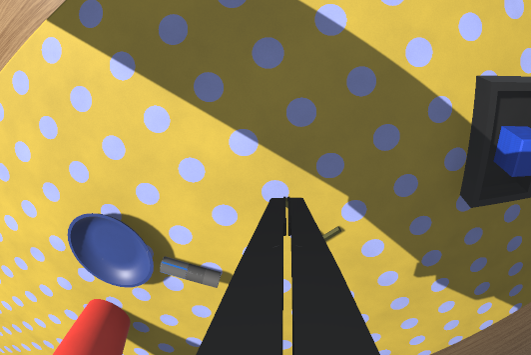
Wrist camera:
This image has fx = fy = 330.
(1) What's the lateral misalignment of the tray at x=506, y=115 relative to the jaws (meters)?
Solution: right by 0.165 m
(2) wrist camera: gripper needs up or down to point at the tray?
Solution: up
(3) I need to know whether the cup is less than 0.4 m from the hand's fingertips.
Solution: yep
